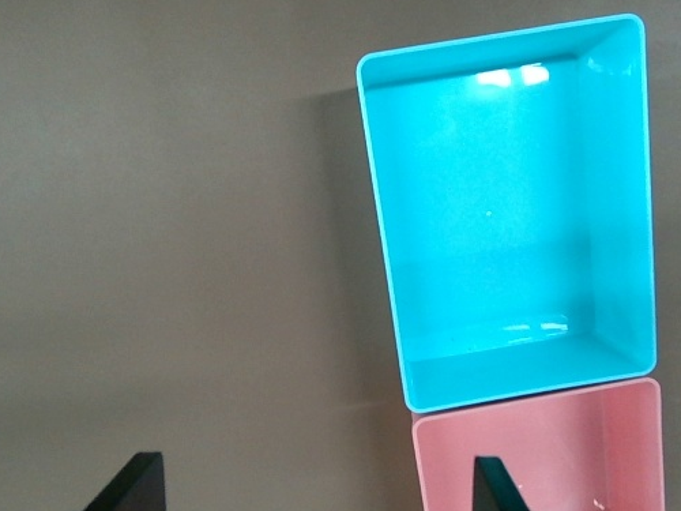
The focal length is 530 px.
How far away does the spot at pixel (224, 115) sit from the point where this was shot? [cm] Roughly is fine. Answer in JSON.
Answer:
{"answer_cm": 53}
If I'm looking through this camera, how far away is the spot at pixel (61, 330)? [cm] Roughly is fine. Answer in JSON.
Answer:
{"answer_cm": 57}
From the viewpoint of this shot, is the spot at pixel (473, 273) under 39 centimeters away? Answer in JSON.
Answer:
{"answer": false}
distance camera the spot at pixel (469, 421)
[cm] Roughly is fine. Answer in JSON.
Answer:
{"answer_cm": 59}
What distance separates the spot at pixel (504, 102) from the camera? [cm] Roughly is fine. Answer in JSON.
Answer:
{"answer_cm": 53}
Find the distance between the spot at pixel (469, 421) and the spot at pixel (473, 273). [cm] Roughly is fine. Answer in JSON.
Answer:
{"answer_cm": 17}
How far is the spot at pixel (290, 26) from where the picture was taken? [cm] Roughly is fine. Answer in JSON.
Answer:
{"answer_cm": 52}
